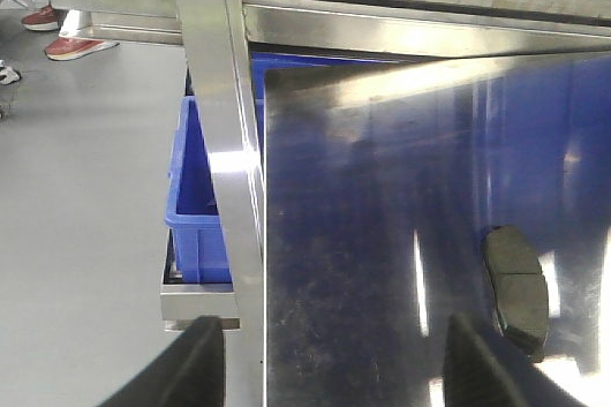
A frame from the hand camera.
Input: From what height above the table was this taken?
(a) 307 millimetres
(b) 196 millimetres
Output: a
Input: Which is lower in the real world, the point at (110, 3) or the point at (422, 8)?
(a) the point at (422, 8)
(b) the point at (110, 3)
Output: a
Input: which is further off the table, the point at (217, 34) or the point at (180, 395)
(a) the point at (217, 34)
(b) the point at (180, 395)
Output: b
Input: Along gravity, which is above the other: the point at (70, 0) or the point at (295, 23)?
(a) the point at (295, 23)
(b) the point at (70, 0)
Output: b
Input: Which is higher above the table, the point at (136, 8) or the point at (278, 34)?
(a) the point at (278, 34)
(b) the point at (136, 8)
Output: b
